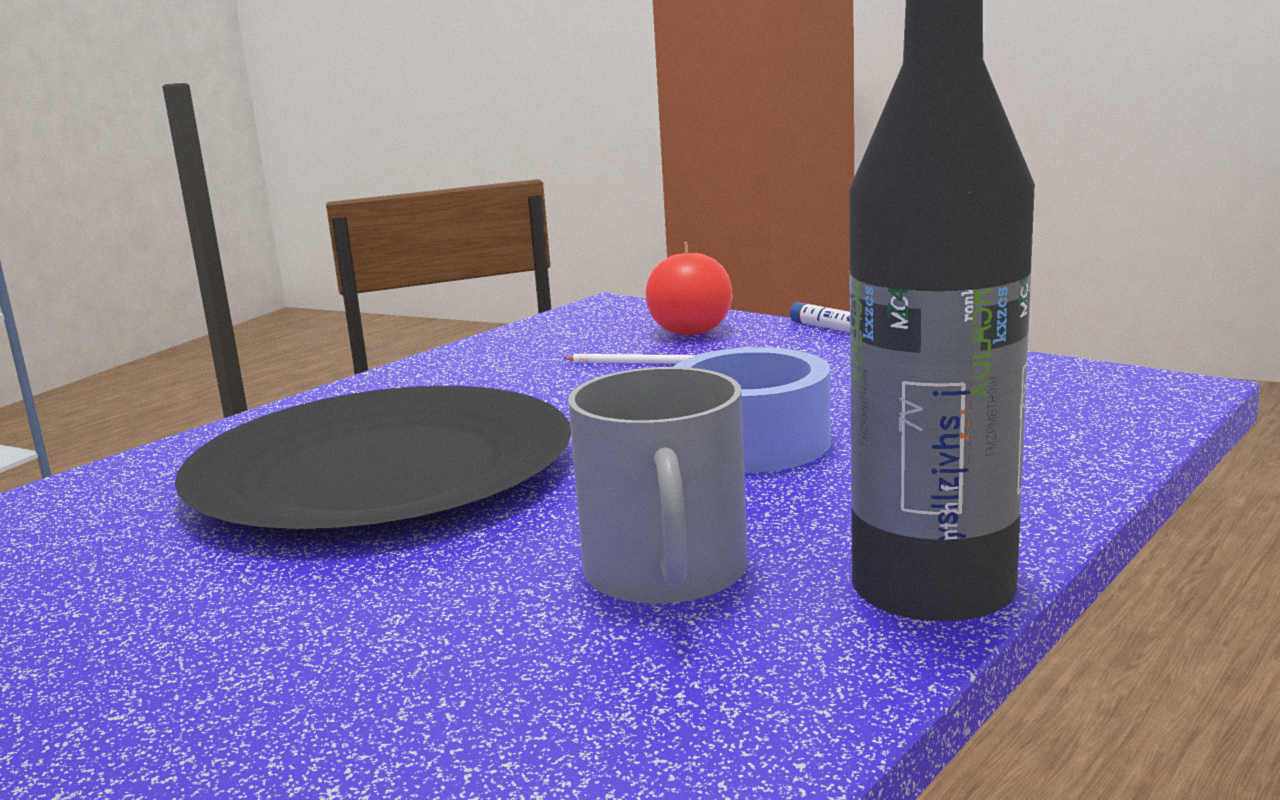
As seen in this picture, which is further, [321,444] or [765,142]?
[765,142]

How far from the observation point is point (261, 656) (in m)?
0.53

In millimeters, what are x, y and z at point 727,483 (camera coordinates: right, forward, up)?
(41, 554, -39)

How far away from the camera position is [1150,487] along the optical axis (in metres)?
0.65

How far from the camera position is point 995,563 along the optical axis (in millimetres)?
522

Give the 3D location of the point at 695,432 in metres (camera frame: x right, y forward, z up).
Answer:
(0.025, 0.534, -0.015)

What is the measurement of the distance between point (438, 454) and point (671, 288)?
28.4 cm

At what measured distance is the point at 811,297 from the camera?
3063 millimetres

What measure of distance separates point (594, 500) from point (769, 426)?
0.560ft

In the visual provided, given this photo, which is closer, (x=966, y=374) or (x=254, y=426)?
(x=966, y=374)

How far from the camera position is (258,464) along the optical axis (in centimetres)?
74.6

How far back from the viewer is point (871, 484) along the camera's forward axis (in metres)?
0.53

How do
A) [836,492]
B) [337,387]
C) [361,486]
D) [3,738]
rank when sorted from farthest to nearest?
[337,387]
[361,486]
[836,492]
[3,738]

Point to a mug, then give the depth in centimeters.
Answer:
[634,472], 53.8 centimeters

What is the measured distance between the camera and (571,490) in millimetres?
693

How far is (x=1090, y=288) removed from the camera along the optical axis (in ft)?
11.89

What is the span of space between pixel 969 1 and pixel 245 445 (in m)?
0.52

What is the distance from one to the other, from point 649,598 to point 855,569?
9.7 cm
